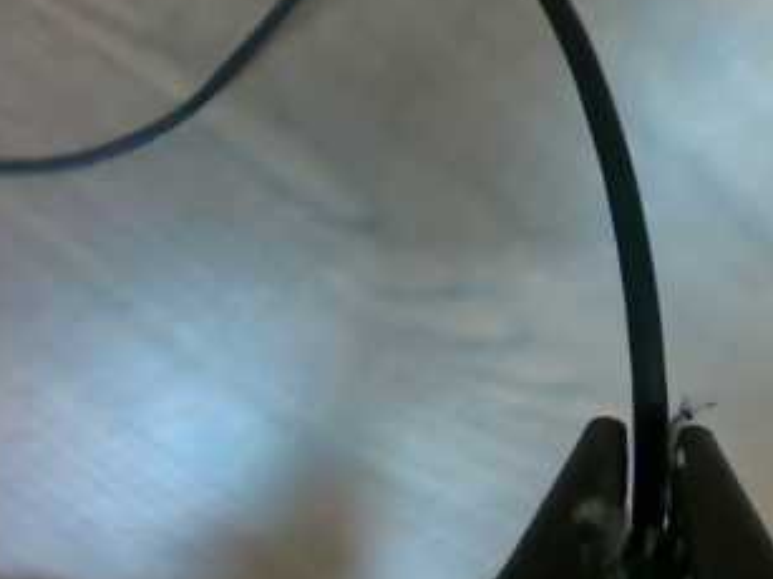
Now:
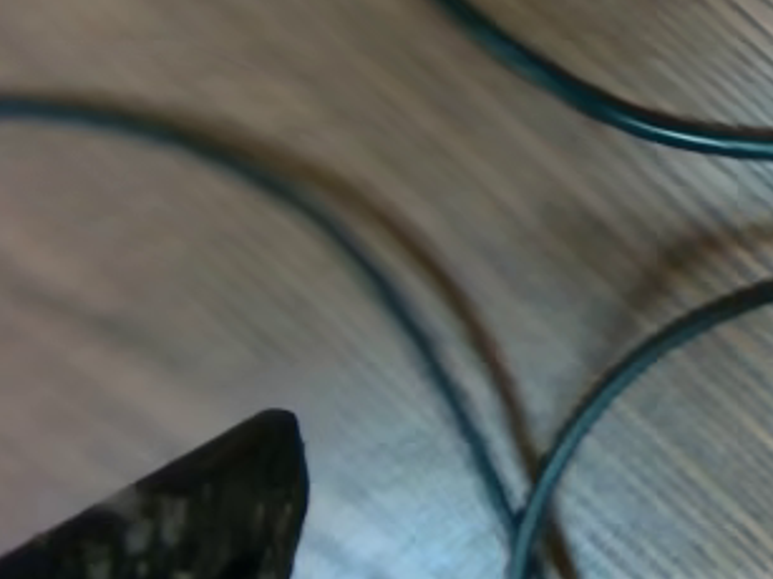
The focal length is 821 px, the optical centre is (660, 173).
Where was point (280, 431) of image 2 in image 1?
on the gripper
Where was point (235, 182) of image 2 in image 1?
out of view
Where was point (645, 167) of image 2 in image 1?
out of view
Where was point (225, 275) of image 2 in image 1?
out of view
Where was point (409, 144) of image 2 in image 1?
out of view
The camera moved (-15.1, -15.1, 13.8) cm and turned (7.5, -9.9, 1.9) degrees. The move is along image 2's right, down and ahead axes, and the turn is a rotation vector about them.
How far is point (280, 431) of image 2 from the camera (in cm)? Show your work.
Match in image 1: it moves with the camera, so can't triangulate
Depth ≈ 8.9 cm
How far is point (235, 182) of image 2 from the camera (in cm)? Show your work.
Match in image 1: out of view, so can't triangulate
Depth ≈ 15.4 cm
